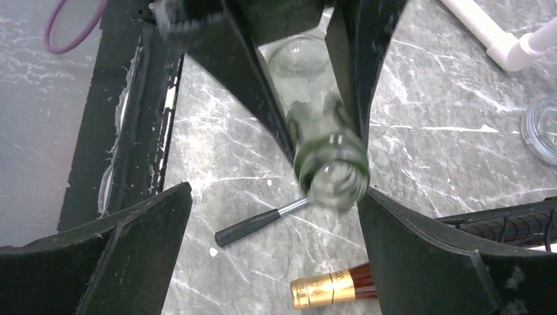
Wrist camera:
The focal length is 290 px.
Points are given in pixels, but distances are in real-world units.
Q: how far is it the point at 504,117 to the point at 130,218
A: About 45.7 cm.
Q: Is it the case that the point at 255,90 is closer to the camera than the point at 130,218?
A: No.
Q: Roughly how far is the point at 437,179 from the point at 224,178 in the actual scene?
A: About 27.1 cm.
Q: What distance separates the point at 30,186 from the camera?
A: About 35.6 cm.
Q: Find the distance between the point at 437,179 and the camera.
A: About 36.0 cm.
